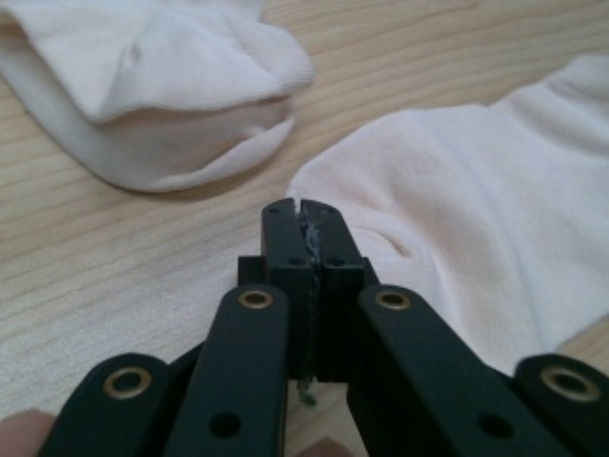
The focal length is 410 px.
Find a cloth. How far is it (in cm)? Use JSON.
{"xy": [155, 80], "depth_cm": 10.4}
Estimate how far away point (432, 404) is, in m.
0.05
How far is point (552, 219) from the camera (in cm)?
12.5
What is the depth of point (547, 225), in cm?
12.3
